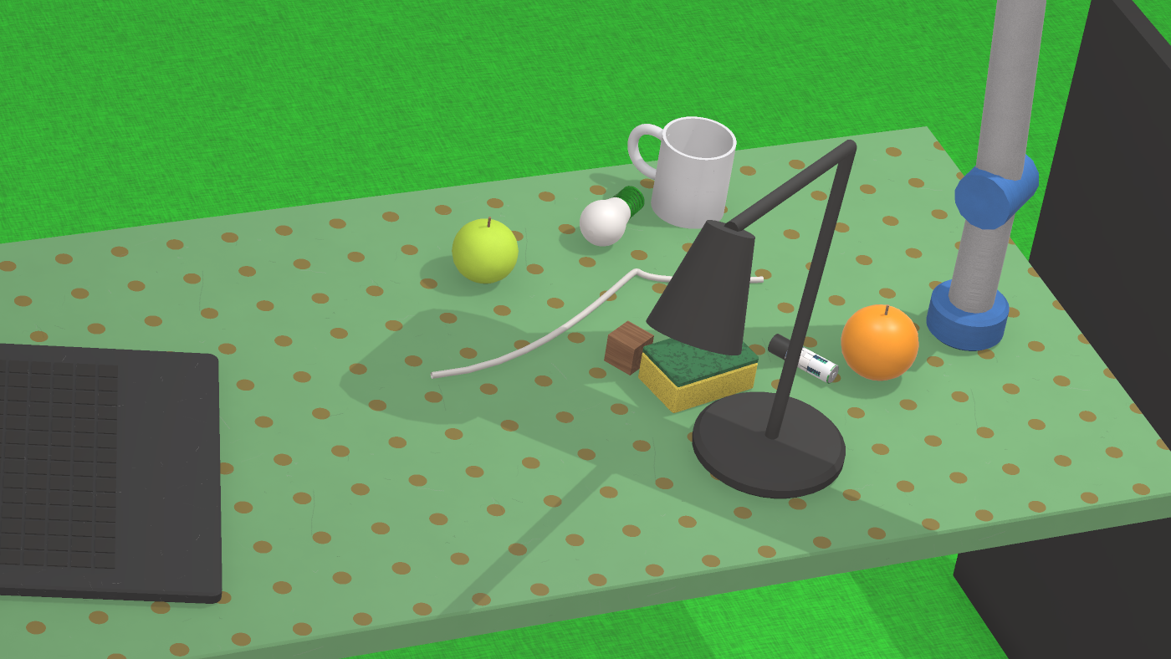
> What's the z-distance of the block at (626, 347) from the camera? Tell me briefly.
The depth is 3.58 meters.
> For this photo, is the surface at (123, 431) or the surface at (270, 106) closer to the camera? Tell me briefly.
The surface at (123, 431), I think.
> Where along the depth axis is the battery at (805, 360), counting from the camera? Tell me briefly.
Looks like 3.62 meters.
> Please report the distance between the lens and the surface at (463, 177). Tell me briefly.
Depth: 4.89 meters.
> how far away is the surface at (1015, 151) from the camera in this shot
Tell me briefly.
Somewhere near 3.57 meters.
